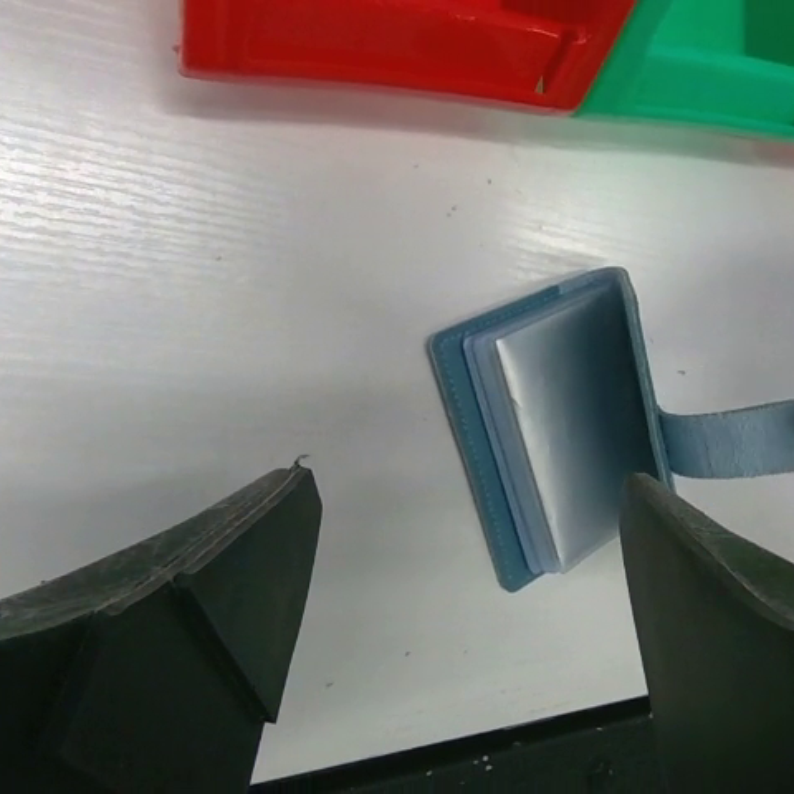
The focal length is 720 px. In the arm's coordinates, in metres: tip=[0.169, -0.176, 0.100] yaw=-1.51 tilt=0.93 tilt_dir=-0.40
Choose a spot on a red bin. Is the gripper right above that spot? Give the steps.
Red bin: pixel (510, 50)
Spot straight below the gripper: (326, 433)
Error right in the picture ≈ 0.042 m
Error up in the picture ≈ 0.113 m
Picture right, in the arm's axes = (cos(yaw), sin(yaw)) = (cos(-1.51), sin(-1.51)) = (0.061, -0.998)
Picture up, in the arm's axes = (-sin(yaw), cos(yaw)) = (0.998, 0.061)
Move = error right * picture right + error up * picture up = 0.042 * (0.061, -0.998) + 0.113 * (0.998, 0.061) = (0.115, -0.035) m
New position = tip + move = (0.169, -0.176) + (0.115, -0.035) = (0.284, -0.211) m
Distance to move = sqrt(0.115^2 + (-0.035)^2) = 0.120 m
Lined up (within 0.02 m)? 0.120 >= 0.02, so no
